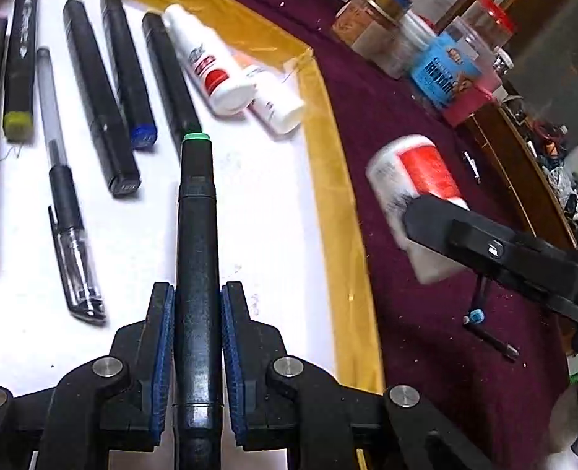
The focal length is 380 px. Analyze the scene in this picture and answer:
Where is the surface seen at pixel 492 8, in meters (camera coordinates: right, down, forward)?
(0.351, -0.333, 0.469)

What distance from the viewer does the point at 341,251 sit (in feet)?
0.602

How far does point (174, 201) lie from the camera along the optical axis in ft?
0.547

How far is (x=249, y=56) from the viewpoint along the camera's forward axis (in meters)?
0.277

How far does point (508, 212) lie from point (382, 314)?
18.01 inches

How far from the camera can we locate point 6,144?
120 millimetres

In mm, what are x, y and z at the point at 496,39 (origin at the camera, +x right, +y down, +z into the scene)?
(369, -299, 509)

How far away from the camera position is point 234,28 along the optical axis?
10.15 inches

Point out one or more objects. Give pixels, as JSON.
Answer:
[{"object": "clear pen", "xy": [64, 186]}]

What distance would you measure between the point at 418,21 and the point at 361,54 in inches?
5.21

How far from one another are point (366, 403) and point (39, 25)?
0.778 ft

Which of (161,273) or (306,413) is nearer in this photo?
(306,413)

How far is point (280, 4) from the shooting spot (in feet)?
1.463

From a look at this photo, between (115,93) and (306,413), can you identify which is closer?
(306,413)

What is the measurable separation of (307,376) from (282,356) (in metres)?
0.011

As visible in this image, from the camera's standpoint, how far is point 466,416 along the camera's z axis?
0.830 feet

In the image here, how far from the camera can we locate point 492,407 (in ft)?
0.950

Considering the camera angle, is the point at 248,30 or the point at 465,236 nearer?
the point at 465,236
